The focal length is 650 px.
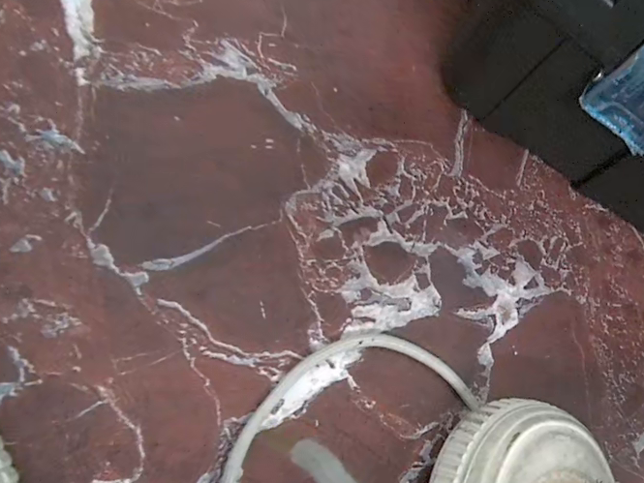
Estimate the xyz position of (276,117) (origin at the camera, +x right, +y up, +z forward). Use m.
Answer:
(-0.016, 0.050, 0.323)

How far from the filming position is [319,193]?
1.039 feet

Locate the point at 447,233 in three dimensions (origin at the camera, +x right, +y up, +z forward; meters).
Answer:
(0.066, 0.003, 0.334)

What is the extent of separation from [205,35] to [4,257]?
0.124 m

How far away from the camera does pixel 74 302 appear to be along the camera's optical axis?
10.51 inches

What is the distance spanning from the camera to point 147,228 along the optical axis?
285 millimetres

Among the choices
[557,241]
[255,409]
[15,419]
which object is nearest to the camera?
[15,419]

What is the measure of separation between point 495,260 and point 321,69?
0.404 ft

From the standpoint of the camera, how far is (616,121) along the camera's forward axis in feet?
0.973

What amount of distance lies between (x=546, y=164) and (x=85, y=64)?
0.232 metres

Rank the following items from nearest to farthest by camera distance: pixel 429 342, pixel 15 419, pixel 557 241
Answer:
1. pixel 15 419
2. pixel 429 342
3. pixel 557 241

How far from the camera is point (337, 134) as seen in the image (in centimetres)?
33.1

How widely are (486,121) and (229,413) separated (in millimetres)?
199

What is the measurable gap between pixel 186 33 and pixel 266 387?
149 mm

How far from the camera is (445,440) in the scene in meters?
0.294

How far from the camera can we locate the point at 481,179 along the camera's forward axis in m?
0.353

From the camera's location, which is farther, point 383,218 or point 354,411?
point 383,218

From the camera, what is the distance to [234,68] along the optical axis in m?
0.324

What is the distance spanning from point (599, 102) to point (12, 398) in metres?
0.261

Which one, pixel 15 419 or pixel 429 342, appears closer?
pixel 15 419

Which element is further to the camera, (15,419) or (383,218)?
(383,218)

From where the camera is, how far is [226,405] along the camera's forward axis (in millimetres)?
270

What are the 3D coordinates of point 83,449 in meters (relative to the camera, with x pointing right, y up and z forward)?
(-0.081, -0.071, 0.249)
